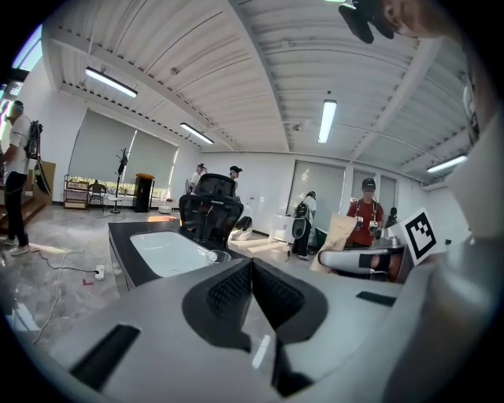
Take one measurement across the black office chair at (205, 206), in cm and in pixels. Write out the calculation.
Physical span ≈ 50.2 cm
Edges: (181, 196), (238, 220)
Span in pixels = √((238 − 181)² + (220 − 196)²) = 62 px
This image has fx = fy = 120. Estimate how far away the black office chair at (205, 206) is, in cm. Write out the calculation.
Depth = focal length × physical span / span in pixels = 120 × 50.2 / 62 = 97.2 cm
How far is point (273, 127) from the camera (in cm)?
266.8
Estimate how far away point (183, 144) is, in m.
3.879
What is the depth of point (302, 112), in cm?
188.4
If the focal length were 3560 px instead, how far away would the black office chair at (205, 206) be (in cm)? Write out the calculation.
Depth = focal length × physical span / span in pixels = 3560 × 50.2 / 62 = 2882.5 cm
